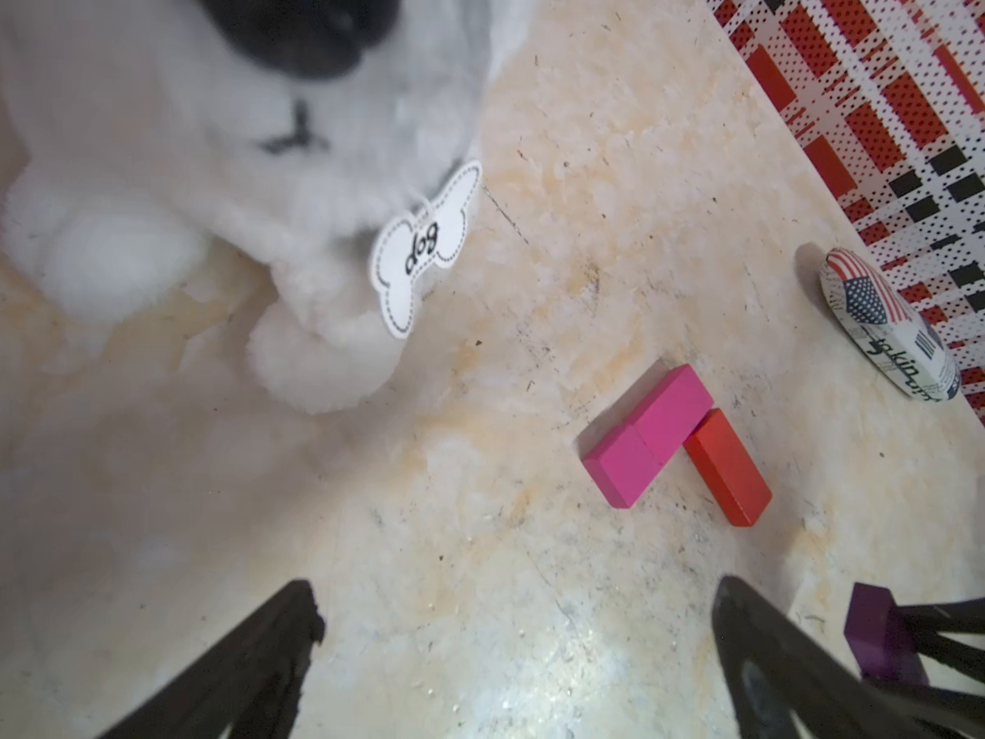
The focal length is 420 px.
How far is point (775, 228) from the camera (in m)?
0.35
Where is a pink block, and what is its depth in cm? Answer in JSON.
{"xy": [622, 465], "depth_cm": 21.2}
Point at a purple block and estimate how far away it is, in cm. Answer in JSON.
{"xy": [881, 642], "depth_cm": 18.8}
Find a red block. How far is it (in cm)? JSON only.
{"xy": [716, 450], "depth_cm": 24.1}
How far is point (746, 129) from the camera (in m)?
0.37
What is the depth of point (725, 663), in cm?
8.9
